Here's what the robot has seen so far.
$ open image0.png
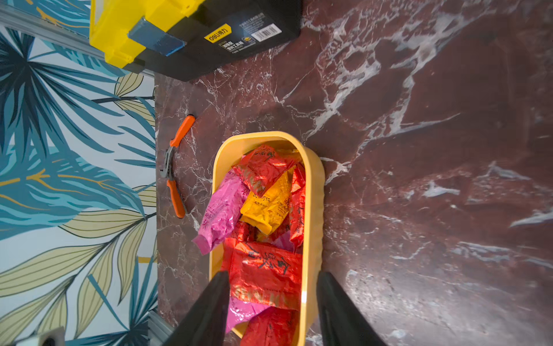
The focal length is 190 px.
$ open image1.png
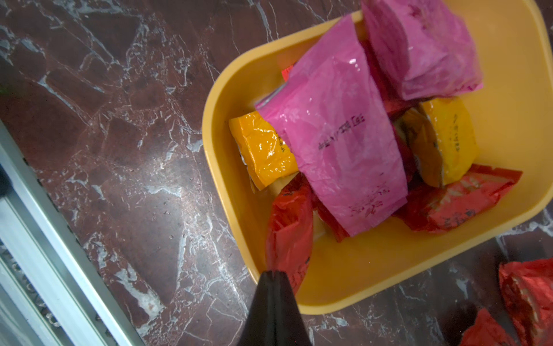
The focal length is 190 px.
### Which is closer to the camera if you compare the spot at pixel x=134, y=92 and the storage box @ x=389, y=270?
the storage box @ x=389, y=270

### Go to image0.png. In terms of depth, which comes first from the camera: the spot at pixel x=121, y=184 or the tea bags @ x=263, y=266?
the tea bags @ x=263, y=266

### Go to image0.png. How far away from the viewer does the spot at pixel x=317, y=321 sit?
about 256 millimeters

